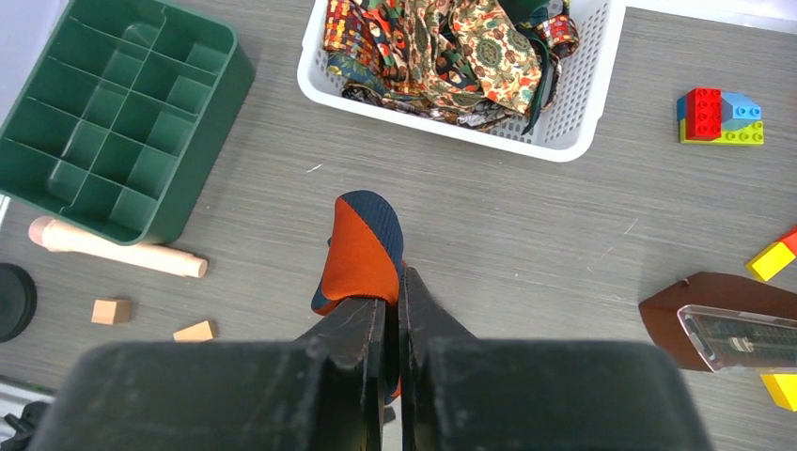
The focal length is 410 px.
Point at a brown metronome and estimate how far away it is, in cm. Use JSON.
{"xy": [721, 318], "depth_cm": 41.3}
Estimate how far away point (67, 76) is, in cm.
54.8
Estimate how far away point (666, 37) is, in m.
0.57
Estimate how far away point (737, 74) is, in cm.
55.8
